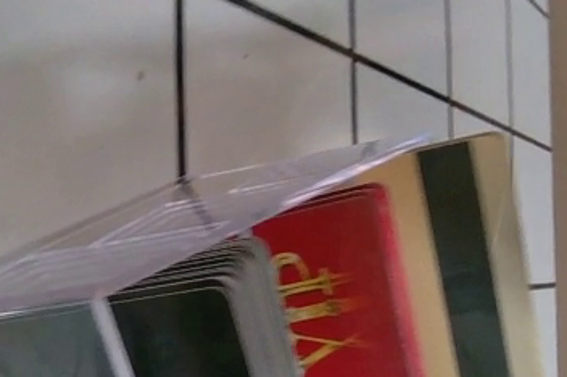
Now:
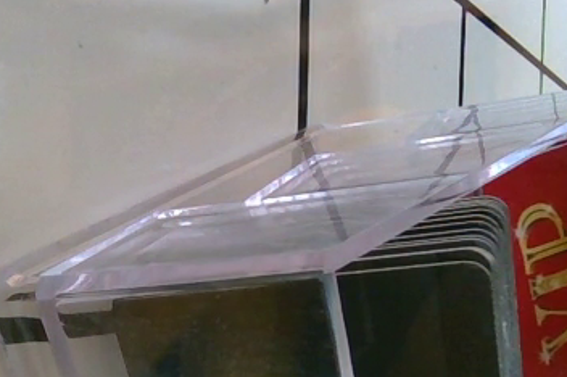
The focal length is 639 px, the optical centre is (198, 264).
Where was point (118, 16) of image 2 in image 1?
[3, 106]
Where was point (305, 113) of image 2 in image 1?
[184, 165]
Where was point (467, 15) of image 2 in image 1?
[359, 66]
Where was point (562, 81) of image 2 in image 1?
[476, 112]
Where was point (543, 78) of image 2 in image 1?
[452, 110]
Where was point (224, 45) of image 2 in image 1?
[102, 118]
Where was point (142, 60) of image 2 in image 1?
[26, 137]
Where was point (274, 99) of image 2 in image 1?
[152, 155]
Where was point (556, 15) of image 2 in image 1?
[464, 54]
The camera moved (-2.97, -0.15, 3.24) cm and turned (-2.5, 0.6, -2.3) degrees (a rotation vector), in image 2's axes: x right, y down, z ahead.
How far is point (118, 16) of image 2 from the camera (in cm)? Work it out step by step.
In image 1: (3, 106)
Lens distortion: small
Without the rotation = (3, 106) rotated by (2.5, -0.6, 2.3) degrees = (0, 68)
Disparity in x = 0 - 118 = -118 px
Pixels from centre = 0 - 198 = -198 px
Depth = (focal length * move right - pixels from centre * move ahead) / disparity = (639 * (-2.97) - (-198) * 3.24) / (-118) = (-1897.83 - (-641.52)) / (-118) = -1256.31 / (-118) = 10.6 cm
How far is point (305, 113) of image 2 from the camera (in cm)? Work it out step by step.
In image 1: (184, 165)
Lens distortion: small
Without the rotation = (184, 165) rotated by (2.5, -0.6, 2.3) degrees = (182, 136)
Disparity in x = 182 - 305 = -123 px
Pixels from centre = 182 - 198 = -16 px
Depth = (focal length * move right - pixels from centre * move ahead) / disparity = (639 * (-2.97) - (-16) * 3.24) / (-123) = (-1897.83 - (-51.84)) / (-123) = -1845.99 / (-123) = 15.0 cm
